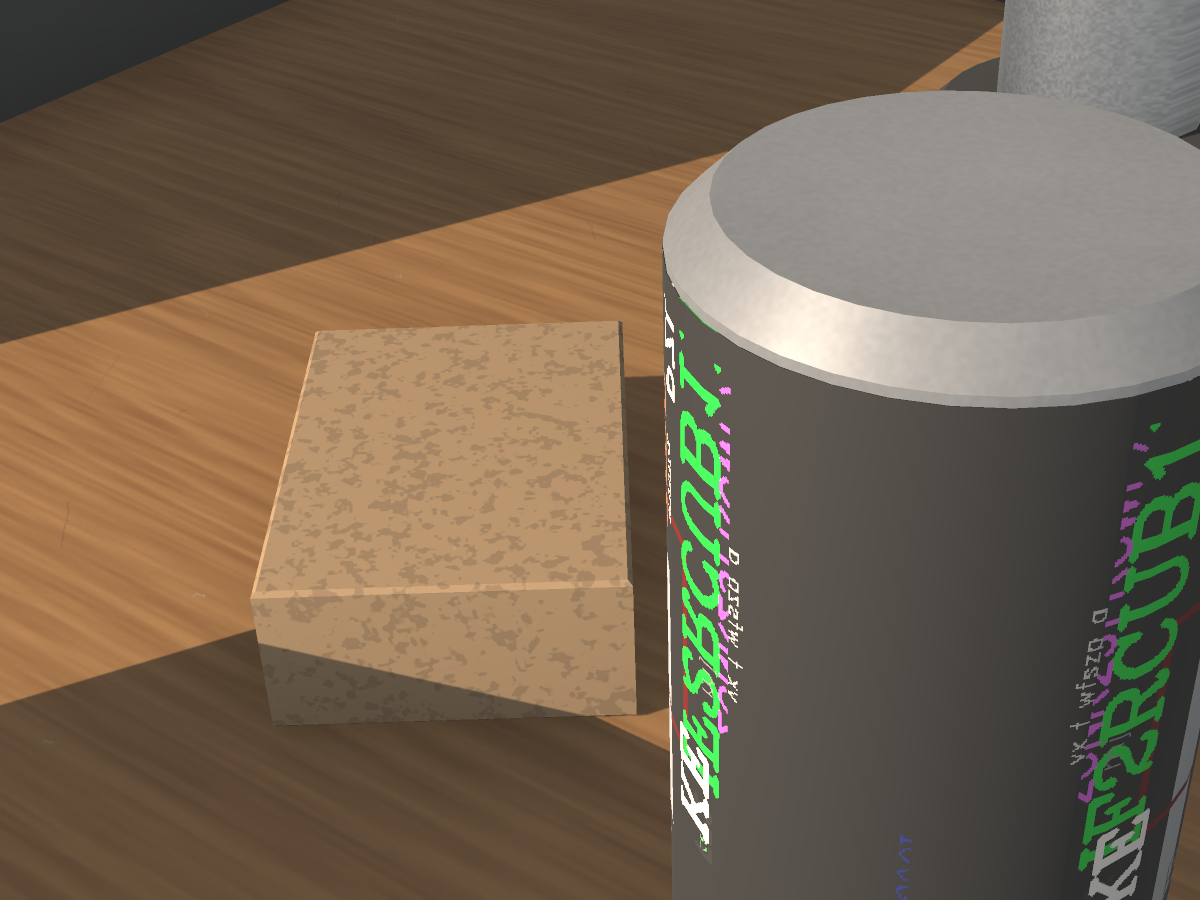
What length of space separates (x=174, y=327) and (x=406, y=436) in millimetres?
116

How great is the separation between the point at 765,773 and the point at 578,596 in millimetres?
120

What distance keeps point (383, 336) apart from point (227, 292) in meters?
0.09

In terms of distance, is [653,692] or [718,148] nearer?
[653,692]

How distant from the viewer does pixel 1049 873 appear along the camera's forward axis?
0.16m

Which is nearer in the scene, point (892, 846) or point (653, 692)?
point (892, 846)

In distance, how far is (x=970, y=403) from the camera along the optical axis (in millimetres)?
134

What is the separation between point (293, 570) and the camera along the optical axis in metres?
0.29

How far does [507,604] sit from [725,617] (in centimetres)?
12.7

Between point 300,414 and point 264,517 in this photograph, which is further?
point 264,517

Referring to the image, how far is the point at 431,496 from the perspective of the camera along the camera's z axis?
0.993 feet

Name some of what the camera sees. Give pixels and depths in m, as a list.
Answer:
- box (452, 529): 0.295 m

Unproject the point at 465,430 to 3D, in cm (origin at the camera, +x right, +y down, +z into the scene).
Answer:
(-2.4, -0.3, 31.9)

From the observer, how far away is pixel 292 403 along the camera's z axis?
383 millimetres

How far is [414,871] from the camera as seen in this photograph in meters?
0.27

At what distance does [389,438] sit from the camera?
12.52 inches

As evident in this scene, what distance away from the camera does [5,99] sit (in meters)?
0.52

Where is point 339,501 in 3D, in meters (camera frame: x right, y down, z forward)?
(-0.044, 0.009, 0.302)
